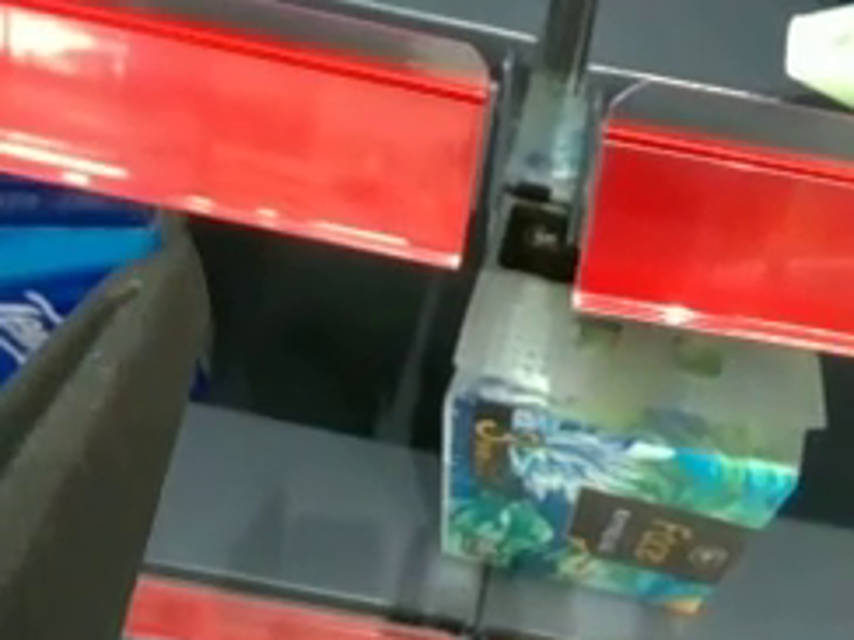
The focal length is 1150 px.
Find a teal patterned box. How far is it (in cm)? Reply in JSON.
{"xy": [628, 428], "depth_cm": 42.6}
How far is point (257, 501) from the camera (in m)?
0.600
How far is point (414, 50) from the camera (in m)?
0.224
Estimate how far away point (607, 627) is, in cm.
58.7
